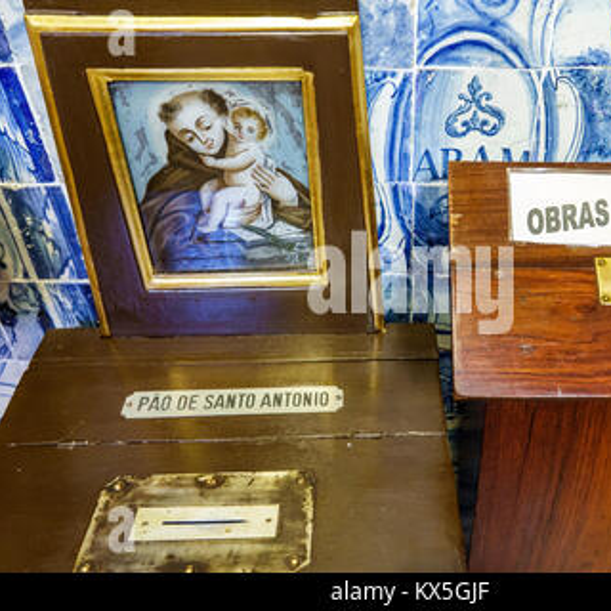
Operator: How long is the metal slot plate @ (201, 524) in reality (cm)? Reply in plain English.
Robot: 19.5 cm or so.
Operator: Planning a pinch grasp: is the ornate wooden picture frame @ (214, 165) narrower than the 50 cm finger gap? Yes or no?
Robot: Yes.
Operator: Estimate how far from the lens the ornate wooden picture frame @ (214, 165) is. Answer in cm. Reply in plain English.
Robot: I'd say 82.2 cm.
